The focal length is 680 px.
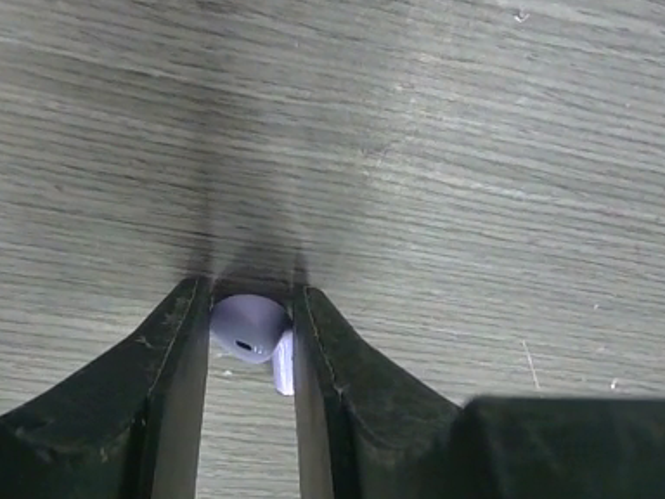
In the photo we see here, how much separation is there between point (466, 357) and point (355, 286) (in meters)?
0.04

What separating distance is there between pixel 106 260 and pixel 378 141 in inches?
2.40

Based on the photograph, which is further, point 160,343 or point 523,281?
point 523,281

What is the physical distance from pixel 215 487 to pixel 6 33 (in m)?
0.13

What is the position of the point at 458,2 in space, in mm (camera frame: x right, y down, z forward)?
(22, -43, 120)

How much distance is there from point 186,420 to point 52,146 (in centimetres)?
5.6

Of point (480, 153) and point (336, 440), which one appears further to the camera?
point (480, 153)

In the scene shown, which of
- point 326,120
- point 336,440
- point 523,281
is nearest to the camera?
point 336,440

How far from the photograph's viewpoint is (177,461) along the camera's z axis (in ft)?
0.31

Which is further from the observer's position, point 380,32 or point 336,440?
point 380,32

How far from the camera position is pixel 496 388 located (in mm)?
184

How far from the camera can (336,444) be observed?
7.1cm

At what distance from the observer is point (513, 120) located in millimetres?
137

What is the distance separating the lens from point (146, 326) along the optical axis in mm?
110

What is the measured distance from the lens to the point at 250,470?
0.615 ft

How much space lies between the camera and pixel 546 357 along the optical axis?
0.18 metres

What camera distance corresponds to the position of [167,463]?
83 mm

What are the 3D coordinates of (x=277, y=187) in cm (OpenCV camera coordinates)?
(-1.1, -1.2, 13.6)

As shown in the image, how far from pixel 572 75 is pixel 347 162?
0.150 ft

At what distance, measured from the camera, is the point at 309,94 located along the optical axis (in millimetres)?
125

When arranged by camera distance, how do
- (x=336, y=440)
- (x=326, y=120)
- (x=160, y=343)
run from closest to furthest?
(x=336, y=440) < (x=160, y=343) < (x=326, y=120)

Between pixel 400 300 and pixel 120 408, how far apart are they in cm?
9.2

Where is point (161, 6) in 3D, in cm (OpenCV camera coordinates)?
(-2.9, -4.1, 11.0)
